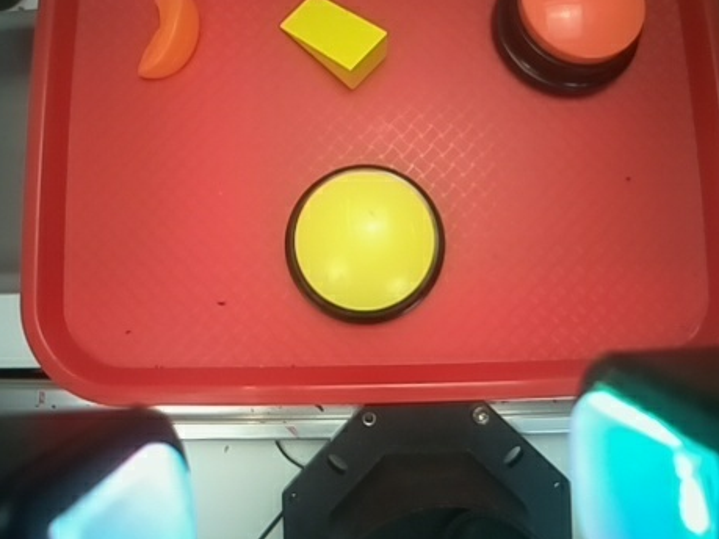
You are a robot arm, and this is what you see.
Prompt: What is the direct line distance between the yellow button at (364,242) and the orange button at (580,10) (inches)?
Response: 6.6 inches

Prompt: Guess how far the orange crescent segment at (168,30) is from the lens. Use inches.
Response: 11.2 inches

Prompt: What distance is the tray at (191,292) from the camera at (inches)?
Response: 11.6 inches

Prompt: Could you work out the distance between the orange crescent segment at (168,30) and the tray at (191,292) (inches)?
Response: 5.8 inches

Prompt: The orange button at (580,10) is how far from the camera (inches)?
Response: 10.1 inches

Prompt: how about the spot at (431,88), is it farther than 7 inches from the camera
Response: Yep

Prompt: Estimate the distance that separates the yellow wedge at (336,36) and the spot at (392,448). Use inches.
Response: 8.8 inches

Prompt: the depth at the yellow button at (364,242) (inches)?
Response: 10.1 inches

